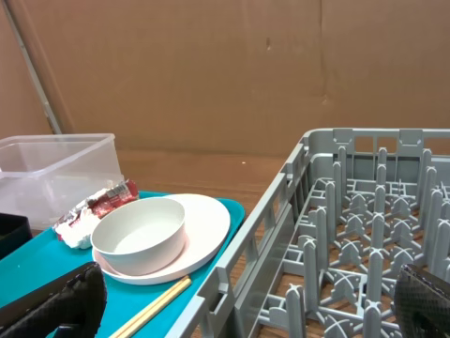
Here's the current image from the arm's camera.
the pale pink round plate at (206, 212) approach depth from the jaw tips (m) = 0.314
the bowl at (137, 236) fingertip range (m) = 0.377
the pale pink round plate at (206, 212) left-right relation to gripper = left
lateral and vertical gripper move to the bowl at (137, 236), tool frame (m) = left: 0.160, down: 0.196
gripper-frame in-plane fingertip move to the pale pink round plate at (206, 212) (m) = left: 0.065, down: 0.179
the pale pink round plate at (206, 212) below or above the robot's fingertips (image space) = above
